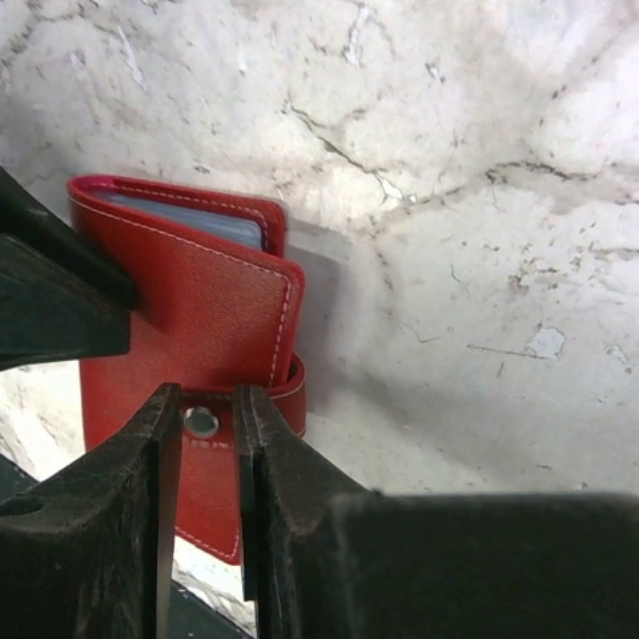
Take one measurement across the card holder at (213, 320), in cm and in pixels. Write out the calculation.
Real size ≈ 11.5 cm
Edges: (183, 187), (206, 549)
Size in pixels = √((206 − 183)² + (549 − 187)²) = 363 px
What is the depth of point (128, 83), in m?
0.164
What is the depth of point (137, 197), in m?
0.171
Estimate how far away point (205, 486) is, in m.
0.176
